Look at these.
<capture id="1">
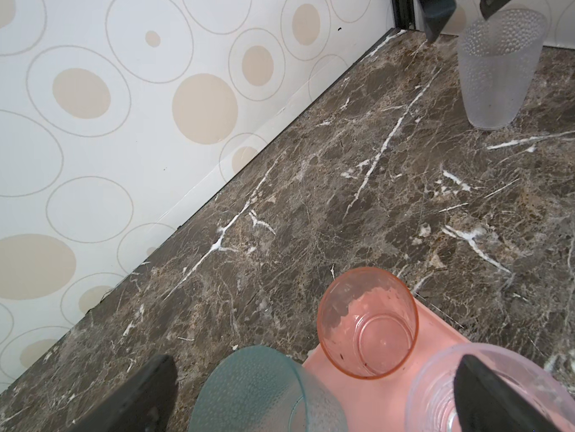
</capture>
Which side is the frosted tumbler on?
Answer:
right
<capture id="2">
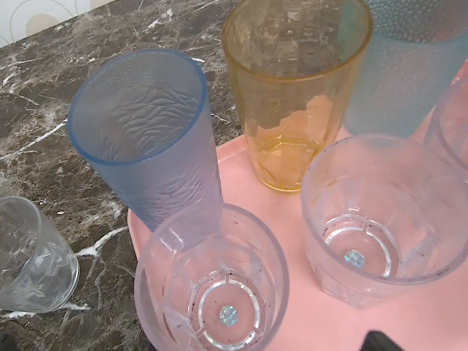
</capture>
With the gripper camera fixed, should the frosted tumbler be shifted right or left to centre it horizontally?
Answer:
right
